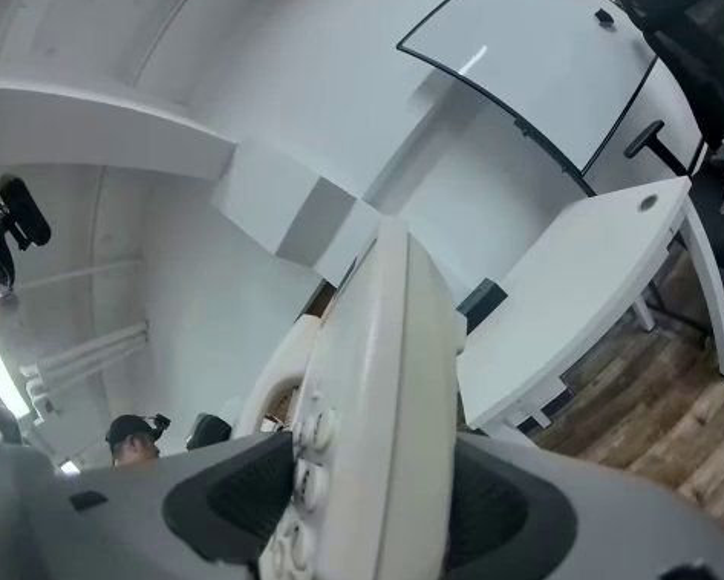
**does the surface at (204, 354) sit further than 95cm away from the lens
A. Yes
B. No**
A

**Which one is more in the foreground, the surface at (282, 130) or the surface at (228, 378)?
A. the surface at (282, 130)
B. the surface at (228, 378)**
A

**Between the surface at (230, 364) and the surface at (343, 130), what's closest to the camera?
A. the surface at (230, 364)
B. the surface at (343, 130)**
B

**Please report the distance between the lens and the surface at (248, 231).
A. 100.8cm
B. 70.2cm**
A

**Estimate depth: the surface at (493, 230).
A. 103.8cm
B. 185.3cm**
A

